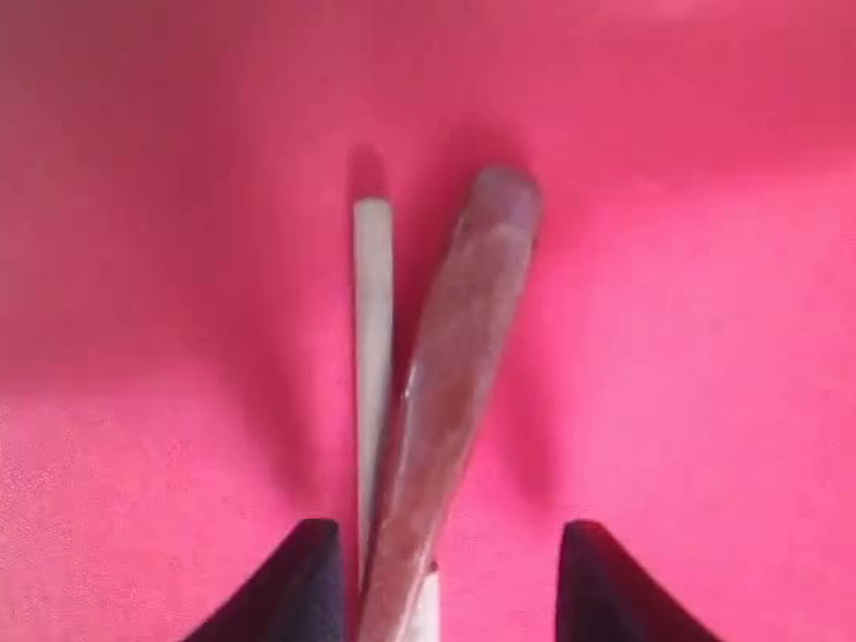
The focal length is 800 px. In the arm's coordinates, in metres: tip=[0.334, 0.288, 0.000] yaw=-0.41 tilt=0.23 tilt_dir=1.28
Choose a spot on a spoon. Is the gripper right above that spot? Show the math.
Spoon: pixel (427, 470)
Going straight down, the gripper lands at: (445, 549)
Gap right in the image ≈ -0.002 m
Gap up in the image ≈ 0.013 m
Image right, in the arm's axes = (cos(yaw), sin(yaw)) = (cos(-0.41), sin(-0.41)) = (0.917, -0.399)
Image up, in the arm's axes = (-sin(yaw), cos(yaw)) = (0.399, 0.917)
Move = gap right × image right + gap up × image up = -0.002 × (0.917, -0.399) + 0.013 × (0.399, 0.917) = (0.003, 0.013) m
Goal = tip + move = (0.334, 0.288) + (0.003, 0.013) = (0.337, 0.301) m
Length of the move = √(0.003² + 0.013²) = 0.013 m
Lined up (within 0.02 m)? 0.013 < 0.02, so yes
